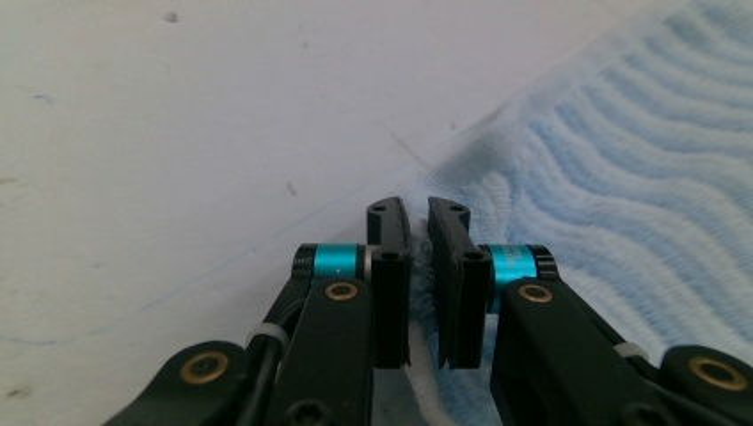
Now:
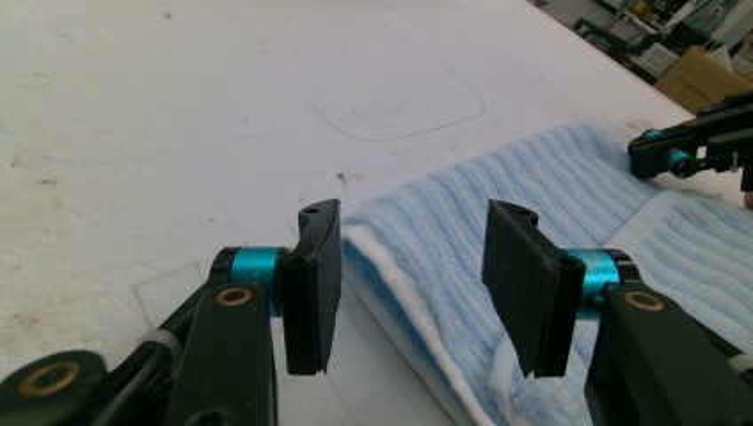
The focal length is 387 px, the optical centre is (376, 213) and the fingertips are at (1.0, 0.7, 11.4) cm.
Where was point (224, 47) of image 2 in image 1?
[253, 50]
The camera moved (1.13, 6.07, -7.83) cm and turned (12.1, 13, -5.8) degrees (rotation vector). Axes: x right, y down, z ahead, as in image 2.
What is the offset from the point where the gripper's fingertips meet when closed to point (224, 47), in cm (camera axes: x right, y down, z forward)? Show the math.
In image 1: (253, 50)
Lens distortion: small
With the camera's turn undone = (253, 50) rotated by (-12.1, -13, 5.8) degrees = (174, 113)
Shift in y = 113 − 47 = 66 px
Pixels from centre = 113 − 213 = -100 px
Depth = (focal length × move down − pixels from centre × move ahead) / shift = (387 × 6.07 − (-100) × (-7.83)) / 66 = (2349.09 − 783) / 66 = 1566.09 / 66 = 23.7 cm
Right of the camera = (x − centre x) × depth / focal length = (224 − 376) × 23.7 / 387 = -9.3 cm
Down from the camera = (y − centre y) × depth / focal length = (47 − 213) × 23.7 / 387 = -10.2 cm
Offset = (right, down, depth) − fingertips = (-9.3, -10.2, 23.7) − (1.0, 0.7, 11.4) = (-10.3, -10.9, 12.3) cm
Is that point where the fingertips would close? no
